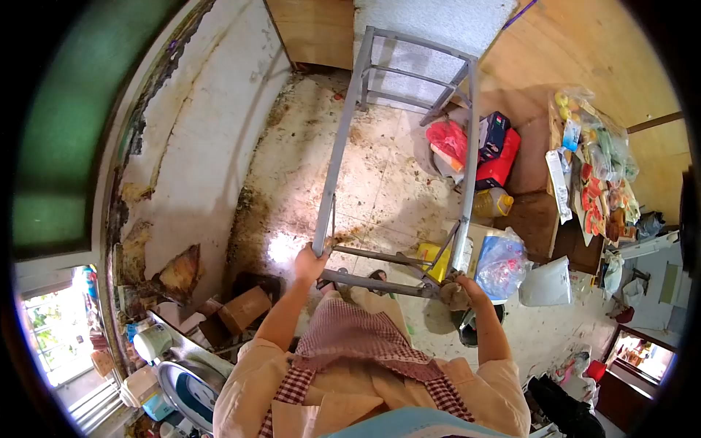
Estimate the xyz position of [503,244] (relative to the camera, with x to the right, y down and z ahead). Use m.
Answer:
(0.630, 0.088, 0.797)

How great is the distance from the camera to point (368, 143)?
4.115 feet

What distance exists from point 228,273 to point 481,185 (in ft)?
5.507

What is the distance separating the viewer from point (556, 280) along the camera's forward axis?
3.222 feet

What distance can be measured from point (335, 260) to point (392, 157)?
681mm

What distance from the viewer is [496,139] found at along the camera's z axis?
97.8 centimetres

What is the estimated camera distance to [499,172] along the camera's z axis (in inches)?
39.87

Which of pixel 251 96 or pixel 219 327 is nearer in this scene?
pixel 219 327

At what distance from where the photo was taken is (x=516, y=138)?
1009 mm

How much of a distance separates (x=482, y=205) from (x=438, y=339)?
3.160 ft

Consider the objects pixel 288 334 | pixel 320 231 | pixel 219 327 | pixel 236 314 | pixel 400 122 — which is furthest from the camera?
pixel 400 122

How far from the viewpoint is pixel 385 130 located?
1240 millimetres

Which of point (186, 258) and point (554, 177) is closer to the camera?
point (554, 177)

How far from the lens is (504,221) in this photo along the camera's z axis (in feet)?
3.593

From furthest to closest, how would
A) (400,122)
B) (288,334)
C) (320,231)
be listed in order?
(400,122), (320,231), (288,334)

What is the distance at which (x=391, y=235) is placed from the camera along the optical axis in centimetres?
126.8

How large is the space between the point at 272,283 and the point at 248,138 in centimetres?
86.8

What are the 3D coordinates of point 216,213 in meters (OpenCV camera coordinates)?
(-0.741, -0.054, 1.036)

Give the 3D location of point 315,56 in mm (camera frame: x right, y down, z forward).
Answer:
(-248, -1047, 1102)

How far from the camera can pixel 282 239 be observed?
126.2 cm

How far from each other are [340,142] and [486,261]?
2.390 ft

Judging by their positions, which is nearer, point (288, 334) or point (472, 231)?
point (288, 334)

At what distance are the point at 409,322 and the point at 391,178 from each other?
34.53 inches
